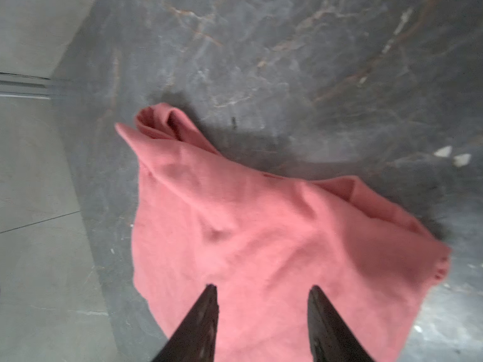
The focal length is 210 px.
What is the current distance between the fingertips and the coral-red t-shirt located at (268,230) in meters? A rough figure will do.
0.04 m.

